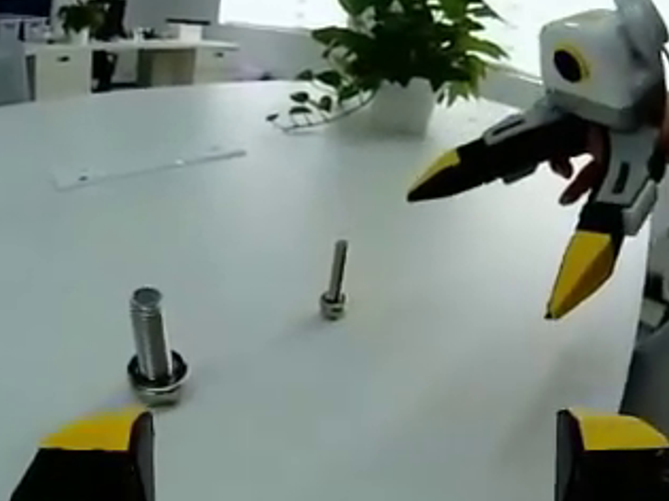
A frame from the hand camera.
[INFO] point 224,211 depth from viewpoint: 19 in.
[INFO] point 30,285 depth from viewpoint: 12 in.
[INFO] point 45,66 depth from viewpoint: 83 in.
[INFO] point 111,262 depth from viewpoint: 14 in.
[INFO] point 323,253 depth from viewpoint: 17 in.
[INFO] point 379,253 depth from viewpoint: 17 in.
